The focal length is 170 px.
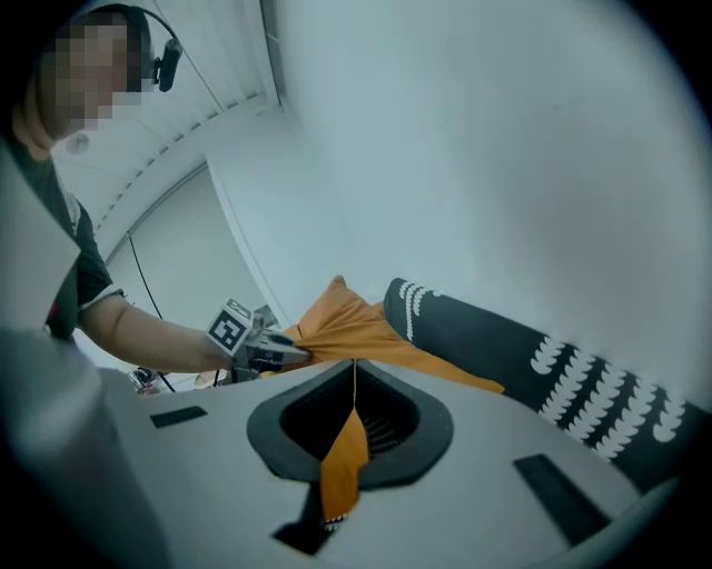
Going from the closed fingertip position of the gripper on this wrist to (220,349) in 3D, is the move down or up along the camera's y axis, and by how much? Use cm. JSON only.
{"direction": "down", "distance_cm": 5.7}

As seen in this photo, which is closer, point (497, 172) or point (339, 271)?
point (497, 172)

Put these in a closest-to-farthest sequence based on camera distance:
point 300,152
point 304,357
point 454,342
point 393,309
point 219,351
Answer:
point 219,351 < point 304,357 < point 454,342 < point 393,309 < point 300,152

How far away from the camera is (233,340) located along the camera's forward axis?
225 mm

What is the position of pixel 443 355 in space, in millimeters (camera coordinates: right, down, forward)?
(301, 259, 530)

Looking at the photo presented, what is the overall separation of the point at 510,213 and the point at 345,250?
4.818ft

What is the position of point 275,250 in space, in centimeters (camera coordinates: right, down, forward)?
(-78.9, -29.8, 150.3)

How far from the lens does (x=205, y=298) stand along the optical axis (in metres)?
1.52

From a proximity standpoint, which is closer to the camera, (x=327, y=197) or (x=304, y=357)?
(x=304, y=357)

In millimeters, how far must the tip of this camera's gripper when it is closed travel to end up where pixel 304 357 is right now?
233

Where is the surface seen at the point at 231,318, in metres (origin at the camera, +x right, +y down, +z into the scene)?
(-0.202, 0.059, 0.230)

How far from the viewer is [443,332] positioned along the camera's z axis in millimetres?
519

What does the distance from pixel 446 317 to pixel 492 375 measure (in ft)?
0.73

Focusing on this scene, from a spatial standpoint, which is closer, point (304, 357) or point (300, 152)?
point (304, 357)

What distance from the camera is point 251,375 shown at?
9.59 inches

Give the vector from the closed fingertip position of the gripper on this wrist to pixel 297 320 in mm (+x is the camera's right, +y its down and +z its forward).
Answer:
(-614, 349, 1550)

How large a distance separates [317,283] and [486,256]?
4.866ft

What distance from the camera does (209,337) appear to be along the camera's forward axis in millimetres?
215

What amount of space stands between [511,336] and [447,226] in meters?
0.32

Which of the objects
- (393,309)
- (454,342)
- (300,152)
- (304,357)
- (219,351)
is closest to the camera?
(219,351)

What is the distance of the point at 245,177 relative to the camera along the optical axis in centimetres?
131.8

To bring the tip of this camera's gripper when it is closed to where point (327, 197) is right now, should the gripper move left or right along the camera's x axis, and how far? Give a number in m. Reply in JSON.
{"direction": "left", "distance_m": 0.279}

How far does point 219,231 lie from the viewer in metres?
1.45

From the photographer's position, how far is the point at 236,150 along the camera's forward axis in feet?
4.06

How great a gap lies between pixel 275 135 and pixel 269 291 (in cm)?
162.5

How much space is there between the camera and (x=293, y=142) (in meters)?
1.36

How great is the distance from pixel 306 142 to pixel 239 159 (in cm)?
70.5
